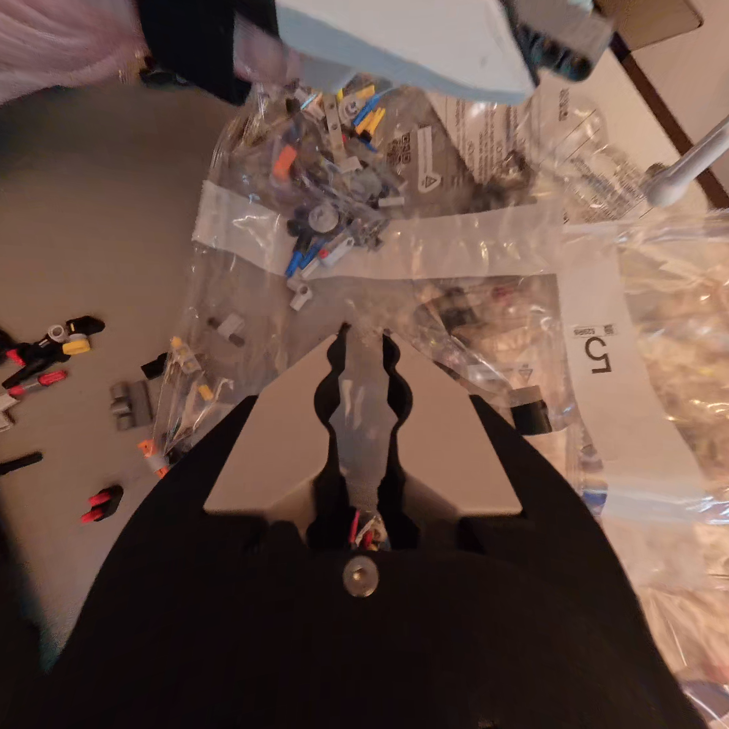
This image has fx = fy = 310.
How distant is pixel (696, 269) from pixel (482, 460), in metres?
0.203
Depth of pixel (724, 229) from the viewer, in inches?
6.5
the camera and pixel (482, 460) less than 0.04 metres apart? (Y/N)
N.
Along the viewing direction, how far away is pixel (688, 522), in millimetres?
147
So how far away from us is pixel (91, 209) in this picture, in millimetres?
183
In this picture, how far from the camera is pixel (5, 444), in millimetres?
157
